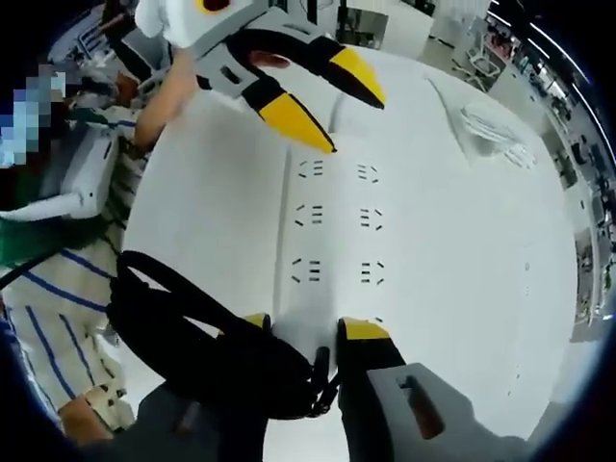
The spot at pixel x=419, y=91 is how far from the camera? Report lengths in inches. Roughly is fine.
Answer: Approx. 10 inches.
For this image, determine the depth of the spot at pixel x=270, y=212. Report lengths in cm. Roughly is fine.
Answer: Approx. 20 centimeters.
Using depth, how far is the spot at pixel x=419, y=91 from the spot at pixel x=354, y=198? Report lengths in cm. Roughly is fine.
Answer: Approx. 29 centimeters.
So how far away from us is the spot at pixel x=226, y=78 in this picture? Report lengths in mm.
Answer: Approx. 104 millimeters.
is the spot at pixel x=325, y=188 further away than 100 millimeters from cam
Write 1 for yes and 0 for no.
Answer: 1
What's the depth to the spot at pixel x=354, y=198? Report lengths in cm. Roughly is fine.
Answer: Approx. 17 centimeters.
